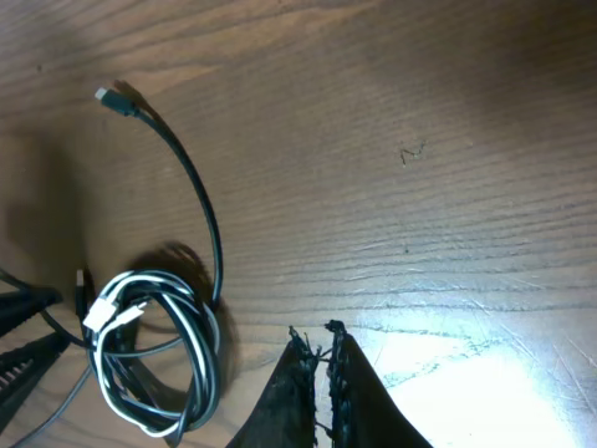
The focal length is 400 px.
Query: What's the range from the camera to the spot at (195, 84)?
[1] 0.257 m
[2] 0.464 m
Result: 1
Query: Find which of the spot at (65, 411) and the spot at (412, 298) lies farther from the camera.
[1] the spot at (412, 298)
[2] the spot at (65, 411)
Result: 2
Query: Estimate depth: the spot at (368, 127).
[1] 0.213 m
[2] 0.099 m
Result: 1
